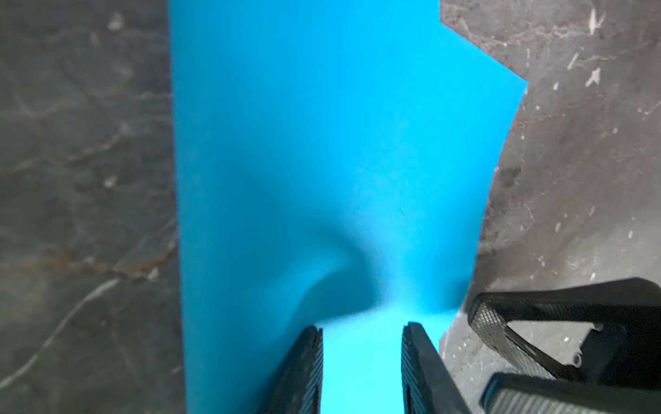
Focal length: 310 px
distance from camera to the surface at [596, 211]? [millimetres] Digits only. 173
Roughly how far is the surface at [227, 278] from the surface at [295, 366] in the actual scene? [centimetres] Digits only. 2.7
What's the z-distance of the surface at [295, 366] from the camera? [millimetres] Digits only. 85
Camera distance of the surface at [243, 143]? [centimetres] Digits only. 7.3
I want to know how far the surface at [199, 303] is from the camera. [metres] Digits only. 0.083
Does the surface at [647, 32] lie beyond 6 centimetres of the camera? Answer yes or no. yes
